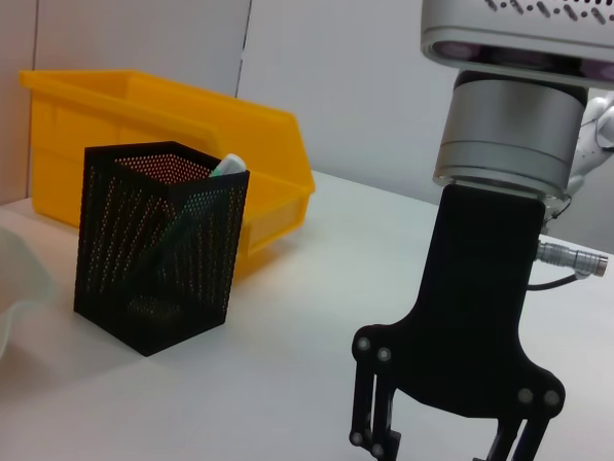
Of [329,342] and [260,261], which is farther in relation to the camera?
[260,261]

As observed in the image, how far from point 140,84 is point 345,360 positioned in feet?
1.165

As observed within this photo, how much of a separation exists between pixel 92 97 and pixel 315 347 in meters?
0.252

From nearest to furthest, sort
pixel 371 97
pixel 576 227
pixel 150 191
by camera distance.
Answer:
pixel 150 191 → pixel 371 97 → pixel 576 227

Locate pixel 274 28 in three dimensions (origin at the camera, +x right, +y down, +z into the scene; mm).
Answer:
(-46, -285, 887)

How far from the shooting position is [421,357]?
23.9 centimetres

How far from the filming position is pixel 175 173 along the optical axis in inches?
16.79

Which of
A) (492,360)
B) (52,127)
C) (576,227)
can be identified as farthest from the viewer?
(576,227)

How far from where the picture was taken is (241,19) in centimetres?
88.0

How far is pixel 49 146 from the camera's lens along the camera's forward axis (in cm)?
51.6

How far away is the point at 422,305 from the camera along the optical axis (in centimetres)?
23.8

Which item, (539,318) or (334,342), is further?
(539,318)

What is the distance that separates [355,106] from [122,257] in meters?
0.576

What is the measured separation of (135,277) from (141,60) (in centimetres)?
39.6

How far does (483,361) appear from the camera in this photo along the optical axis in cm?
23.2

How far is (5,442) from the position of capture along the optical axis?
11.23 inches

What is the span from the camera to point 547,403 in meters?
0.229

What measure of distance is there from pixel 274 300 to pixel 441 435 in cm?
16.6

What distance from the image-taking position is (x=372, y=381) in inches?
9.79

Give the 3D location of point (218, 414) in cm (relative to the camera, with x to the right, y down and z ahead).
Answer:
(-4.7, 9.8, 33.5)

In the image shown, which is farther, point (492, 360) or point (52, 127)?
point (52, 127)

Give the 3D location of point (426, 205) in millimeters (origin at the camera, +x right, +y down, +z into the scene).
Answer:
(157, -33, 828)

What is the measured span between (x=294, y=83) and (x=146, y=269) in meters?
0.594
